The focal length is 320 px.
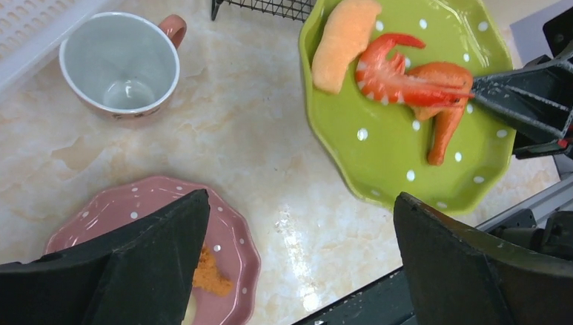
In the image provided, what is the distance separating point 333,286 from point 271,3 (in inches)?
14.45

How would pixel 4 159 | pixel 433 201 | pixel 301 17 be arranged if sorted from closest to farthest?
1. pixel 433 201
2. pixel 4 159
3. pixel 301 17

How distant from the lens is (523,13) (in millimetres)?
443

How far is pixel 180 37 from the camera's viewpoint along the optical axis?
1.027 feet

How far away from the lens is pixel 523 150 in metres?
0.268

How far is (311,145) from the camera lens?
0.414m

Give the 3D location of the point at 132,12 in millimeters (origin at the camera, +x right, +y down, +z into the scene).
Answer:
(-170, -165, 354)

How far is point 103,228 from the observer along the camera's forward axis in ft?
1.000

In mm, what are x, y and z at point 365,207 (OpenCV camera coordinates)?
(107, 61, 432)

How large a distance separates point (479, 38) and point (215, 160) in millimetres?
281

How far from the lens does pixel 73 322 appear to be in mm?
65

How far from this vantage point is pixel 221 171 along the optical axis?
0.365 metres

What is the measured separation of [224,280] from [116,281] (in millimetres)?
261

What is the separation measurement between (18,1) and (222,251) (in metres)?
0.313

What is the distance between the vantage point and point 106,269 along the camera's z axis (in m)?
0.074

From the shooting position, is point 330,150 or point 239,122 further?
point 239,122

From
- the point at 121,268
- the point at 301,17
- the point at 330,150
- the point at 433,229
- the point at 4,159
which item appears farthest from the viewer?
the point at 301,17

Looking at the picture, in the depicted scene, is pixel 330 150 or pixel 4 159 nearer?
pixel 330 150

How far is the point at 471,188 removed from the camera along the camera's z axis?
0.775ft

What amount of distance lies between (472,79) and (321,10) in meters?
0.117

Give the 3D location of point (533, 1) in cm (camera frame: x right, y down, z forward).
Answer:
(33.6, -21.9, 41.6)

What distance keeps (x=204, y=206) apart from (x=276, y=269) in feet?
0.816

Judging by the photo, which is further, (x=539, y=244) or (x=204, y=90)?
(x=539, y=244)
